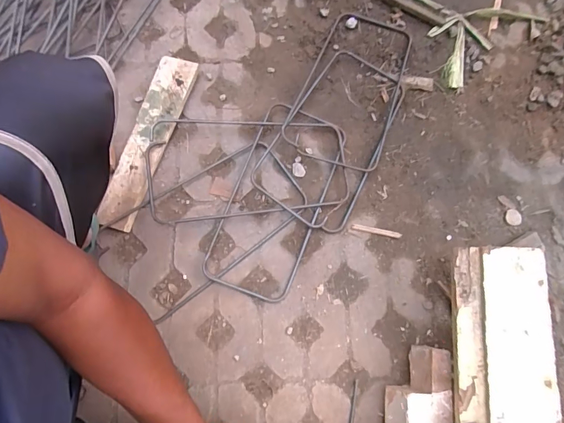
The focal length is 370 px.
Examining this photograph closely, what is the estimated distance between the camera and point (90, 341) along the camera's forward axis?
13.40 inches

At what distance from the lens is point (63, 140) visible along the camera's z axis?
1.141 ft

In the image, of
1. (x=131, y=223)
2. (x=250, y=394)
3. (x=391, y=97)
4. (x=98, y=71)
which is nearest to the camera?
(x=98, y=71)

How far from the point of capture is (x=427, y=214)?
0.68 meters

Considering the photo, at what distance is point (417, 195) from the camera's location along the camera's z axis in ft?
2.27

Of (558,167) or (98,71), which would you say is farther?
(558,167)

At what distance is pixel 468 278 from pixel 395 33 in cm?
52.6

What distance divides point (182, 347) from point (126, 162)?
341 millimetres

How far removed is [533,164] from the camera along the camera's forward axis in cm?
70.1

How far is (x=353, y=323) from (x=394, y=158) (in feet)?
1.03

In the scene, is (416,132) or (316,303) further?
(416,132)

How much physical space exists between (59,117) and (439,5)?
0.77 meters

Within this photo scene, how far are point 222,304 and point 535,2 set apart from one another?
2.925ft

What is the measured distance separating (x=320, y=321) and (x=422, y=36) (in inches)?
24.15

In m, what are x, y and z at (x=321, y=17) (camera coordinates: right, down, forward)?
(0.082, -0.407, 0.781)

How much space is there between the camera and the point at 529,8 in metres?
0.79

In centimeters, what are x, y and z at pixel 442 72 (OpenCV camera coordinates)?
(32.2, -27.9, 75.0)

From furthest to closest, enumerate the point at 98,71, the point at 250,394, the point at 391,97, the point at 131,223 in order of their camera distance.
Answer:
the point at 391,97 > the point at 131,223 > the point at 250,394 > the point at 98,71

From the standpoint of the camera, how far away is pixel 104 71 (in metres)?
0.39

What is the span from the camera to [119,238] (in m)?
0.66

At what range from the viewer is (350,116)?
73.5 centimetres

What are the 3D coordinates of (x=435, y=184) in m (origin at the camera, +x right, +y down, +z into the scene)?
(0.287, -0.051, 0.696)

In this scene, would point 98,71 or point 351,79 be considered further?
point 351,79
